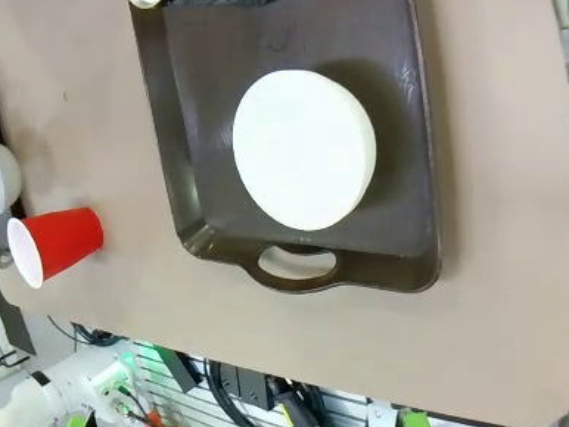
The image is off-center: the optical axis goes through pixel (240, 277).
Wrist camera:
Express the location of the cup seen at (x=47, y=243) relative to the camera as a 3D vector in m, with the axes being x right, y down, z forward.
[-0.244, -0.043, 0.650]
